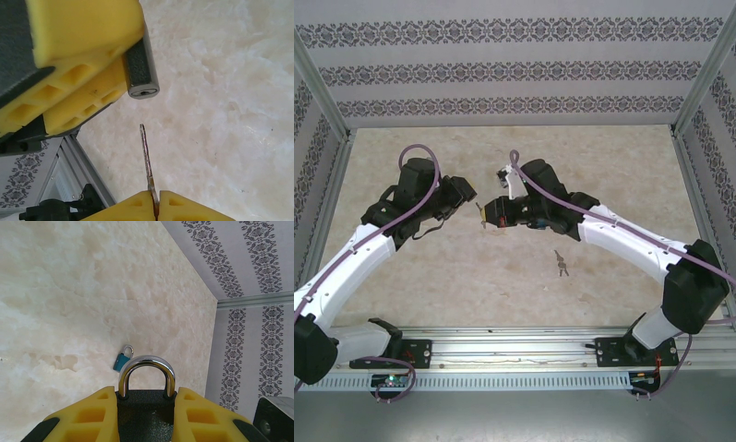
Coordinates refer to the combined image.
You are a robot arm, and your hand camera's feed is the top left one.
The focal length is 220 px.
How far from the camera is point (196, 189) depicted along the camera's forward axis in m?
0.313

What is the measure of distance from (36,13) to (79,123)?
7.1 cm

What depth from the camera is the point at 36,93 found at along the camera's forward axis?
0.074 meters

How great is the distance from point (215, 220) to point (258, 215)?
9.05 inches

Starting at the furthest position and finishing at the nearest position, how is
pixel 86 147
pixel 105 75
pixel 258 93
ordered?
pixel 86 147, pixel 258 93, pixel 105 75

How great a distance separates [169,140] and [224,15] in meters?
0.221

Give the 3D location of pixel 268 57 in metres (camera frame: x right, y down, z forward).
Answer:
(0.158, -0.068, 0.287)

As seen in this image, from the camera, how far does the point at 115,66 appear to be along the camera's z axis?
10.8cm

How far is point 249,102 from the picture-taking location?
0.290 m

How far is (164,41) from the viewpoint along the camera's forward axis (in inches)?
17.58

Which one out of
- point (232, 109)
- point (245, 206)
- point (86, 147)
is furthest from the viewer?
point (86, 147)

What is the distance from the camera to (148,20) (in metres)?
0.505

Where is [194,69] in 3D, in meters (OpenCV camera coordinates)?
(0.079, -0.068, 0.373)

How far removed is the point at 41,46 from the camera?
0.062 meters

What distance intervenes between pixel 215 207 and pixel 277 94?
0.540 feet

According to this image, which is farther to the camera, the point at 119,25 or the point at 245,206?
the point at 245,206

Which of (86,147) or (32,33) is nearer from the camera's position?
(32,33)

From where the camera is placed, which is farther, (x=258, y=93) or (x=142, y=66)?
(x=258, y=93)

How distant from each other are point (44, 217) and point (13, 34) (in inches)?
14.44

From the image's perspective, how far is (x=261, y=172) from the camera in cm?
25.7

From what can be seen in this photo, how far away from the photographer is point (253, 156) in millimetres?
270

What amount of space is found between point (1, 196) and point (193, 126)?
0.619 meters

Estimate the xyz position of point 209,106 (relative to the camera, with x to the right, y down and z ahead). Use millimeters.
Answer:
(95, -5, 333)
